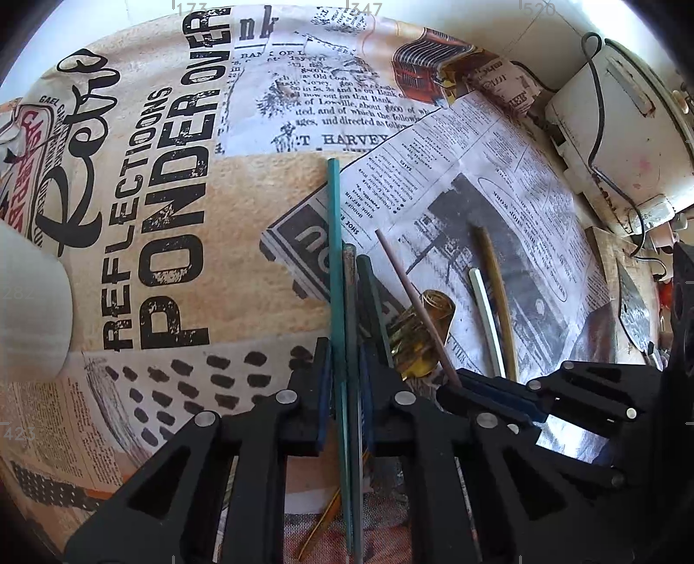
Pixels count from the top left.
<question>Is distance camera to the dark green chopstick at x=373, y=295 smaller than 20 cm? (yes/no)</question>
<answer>Yes.</answer>
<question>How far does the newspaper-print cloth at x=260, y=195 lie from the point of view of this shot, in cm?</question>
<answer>13.9 cm.</answer>
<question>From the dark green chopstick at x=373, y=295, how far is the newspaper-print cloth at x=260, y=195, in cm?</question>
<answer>8.3 cm.</answer>
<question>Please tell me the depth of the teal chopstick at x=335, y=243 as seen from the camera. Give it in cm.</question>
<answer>13.7 cm.</answer>
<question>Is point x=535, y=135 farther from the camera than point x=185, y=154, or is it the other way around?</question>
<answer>Point x=535, y=135.</answer>
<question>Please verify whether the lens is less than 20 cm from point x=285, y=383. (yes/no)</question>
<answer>Yes.</answer>
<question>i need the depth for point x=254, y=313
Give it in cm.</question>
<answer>12.3 cm.</answer>
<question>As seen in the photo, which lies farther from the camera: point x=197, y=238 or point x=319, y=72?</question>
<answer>Point x=319, y=72.</answer>
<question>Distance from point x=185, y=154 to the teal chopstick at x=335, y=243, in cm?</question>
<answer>11.6 cm.</answer>
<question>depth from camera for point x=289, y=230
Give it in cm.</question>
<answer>13.8 cm.</answer>
